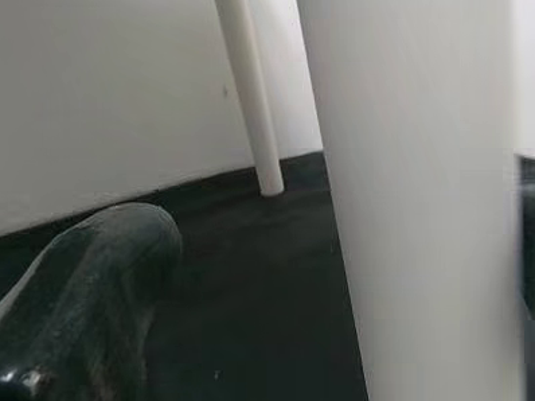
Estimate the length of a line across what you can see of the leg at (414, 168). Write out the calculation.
True size ≈ 3.1 cm
Edges: (329, 171), (518, 165)
Size in pixels = √((518 − 329)² + (171 − 165)²) = 189 px
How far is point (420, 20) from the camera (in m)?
0.077
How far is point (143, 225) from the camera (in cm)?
8.9
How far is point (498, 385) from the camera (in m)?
0.093
